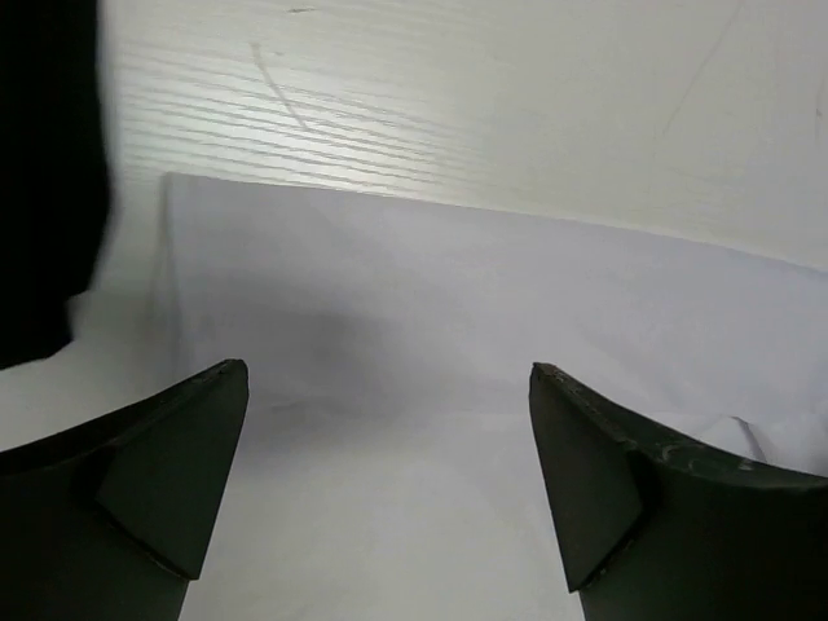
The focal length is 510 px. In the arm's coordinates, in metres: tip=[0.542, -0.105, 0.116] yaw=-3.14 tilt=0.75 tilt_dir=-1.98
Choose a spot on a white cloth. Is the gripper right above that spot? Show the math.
White cloth: at (390, 322)
Going straight down, the gripper lands at: (320, 309)
Error right in the picture ≈ 0.034 m
Error up in the picture ≈ -0.009 m
Picture right, in the arm's axes = (cos(yaw), sin(yaw)) = (cos(-3.14), sin(-3.14)) = (-1.000, -0.002)
Picture up, in the arm's axes = (-sin(yaw), cos(yaw)) = (0.002, -1.000)
Move = error right × picture right + error up × picture up = 0.034 × (-1.000, -0.002) + (-0.009) × (0.002, -1.000) = (-0.034, 0.009) m
Goal = tip + move = (0.542, -0.105) + (-0.034, 0.009) = (0.508, -0.096) m
Distance to move = √((-0.034)² + 0.009²) = 0.035 m
Lined up (within 0.02 m)? 0.035 ≥ 0.02, so no
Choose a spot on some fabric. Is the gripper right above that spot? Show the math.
Fabric: at (56, 177)
Going straight down, the gripper lands at: (320, 309)
Error right in the picture ≈ -0.095 m
Error up in the picture ≈ 0.057 m
Picture right, in the arm's axes = (cos(yaw), sin(yaw)) = (cos(-3.14), sin(-3.14)) = (-1.000, -0.002)
Picture up, in the arm's axes = (-sin(yaw), cos(yaw)) = (0.002, -1.000)
Move = error right × picture right + error up × picture up = -0.095 × (-1.000, -0.002) + 0.057 × (0.002, -1.000) = (0.095, -0.057) m
Goal = tip + move = (0.542, -0.105) + (0.095, -0.057) = (0.637, -0.162) m
Distance to move = √(0.095² + (-0.057)²) = 0.111 m
Lined up (within 0.02 m)? 0.111 ≥ 0.02, so no
